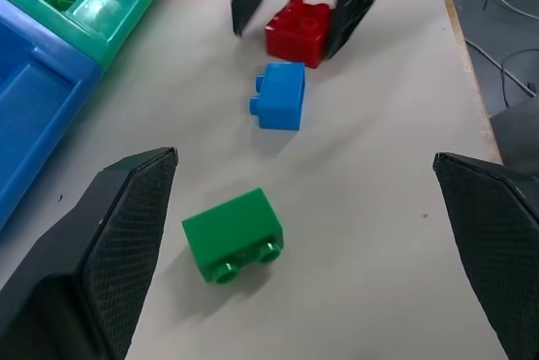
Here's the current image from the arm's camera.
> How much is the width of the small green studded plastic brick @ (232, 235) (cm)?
3 cm
